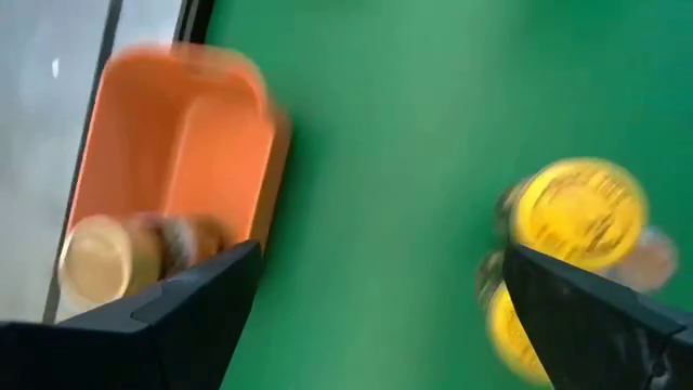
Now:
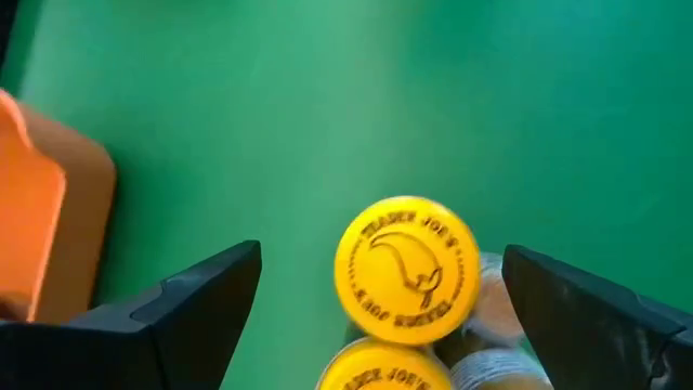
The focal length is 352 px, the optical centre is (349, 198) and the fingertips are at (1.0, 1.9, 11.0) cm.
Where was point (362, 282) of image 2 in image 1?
[547, 217]
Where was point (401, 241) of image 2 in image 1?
[583, 190]
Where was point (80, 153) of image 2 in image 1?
[279, 114]
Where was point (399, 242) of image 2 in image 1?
[581, 191]
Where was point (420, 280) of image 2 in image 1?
[597, 219]
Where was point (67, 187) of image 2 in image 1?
[274, 140]
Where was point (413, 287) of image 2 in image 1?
[591, 223]
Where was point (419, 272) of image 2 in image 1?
[598, 212]
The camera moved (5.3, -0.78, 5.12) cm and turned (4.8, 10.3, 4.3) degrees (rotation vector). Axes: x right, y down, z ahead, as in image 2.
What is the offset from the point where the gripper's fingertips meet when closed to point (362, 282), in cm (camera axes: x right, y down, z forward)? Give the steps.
In image 1: (547, 217)
Lens distortion: small
Corrected for the turn = (547, 217) rotated by (-4.8, -10.3, -4.3) degrees = (473, 233)
Shift in x = 473 - 362 = 111 px
Pixels from centre = 473 - 349 = 124 px
Depth = (focal length * move right - pixels from centre * move ahead) / shift = (352 * 5.3 - 124 * 5.12) / 111 = (1865.6 - 634.88) / 111 = 1230.72 / 111 = 11.1 cm
Right of the camera = (x - centre x) * depth / focal length = (362 - 349) * 11.1 / 352 = 0.4 cm
Down from the camera = (y - centre y) * depth / focal length = (282 - 198) * 11.1 / 352 = 2.6 cm
From the fingertips = (right, down, depth) - fingertips = (0.4, 2.6, 11.1) - (1.0, 1.9, 11.0) = (-0.6, 0.7, 0.1) cm
Between the fingers? yes
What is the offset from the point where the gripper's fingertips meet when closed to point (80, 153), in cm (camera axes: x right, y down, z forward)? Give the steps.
In image 1: (279, 114)
Lens distortion: small
Corrected for the turn = (279, 114) rotated by (-4.8, -10.3, -4.3) degrees = (206, 149)
Shift in x = 206 - 80 = 126 px
Pixels from centre = 206 - 349 = -143 px
Depth = (focal length * move right - pixels from centre * move ahead) / shift = (352 * 5.3 - (-143) * 5.12) / 126 = (1865.6 - (-732.16)) / 126 = 2597.76 / 126 = 20.6 cm
Right of the camera ≈ -16.0 cm
Down from the camera ≈ -2.7 cm
From the fingertips = (right, down, depth) - fingertips = (-16.0, -2.7, 20.6) - (1.0, 1.9, 11.0) = (-17.0, -4.6, 9.6) cm
Between the fingers? no
